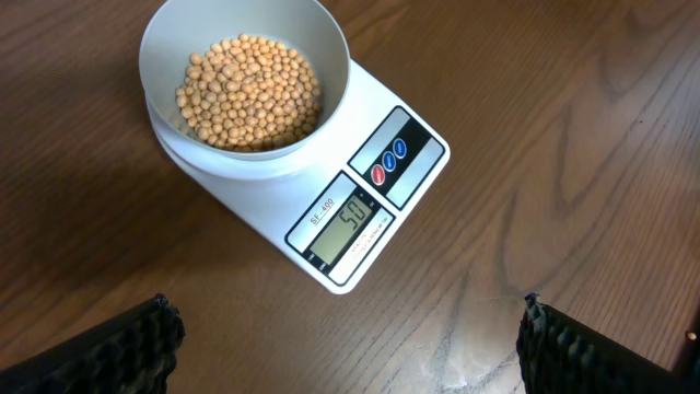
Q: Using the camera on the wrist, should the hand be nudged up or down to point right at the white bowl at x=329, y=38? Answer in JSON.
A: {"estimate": "up"}
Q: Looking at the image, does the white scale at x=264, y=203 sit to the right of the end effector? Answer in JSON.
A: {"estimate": false}
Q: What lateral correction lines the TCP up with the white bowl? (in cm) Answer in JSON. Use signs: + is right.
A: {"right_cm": -1.5}
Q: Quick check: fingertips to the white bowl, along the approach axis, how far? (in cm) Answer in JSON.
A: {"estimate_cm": 18.5}
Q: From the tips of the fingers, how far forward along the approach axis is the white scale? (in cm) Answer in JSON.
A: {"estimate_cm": 15.4}
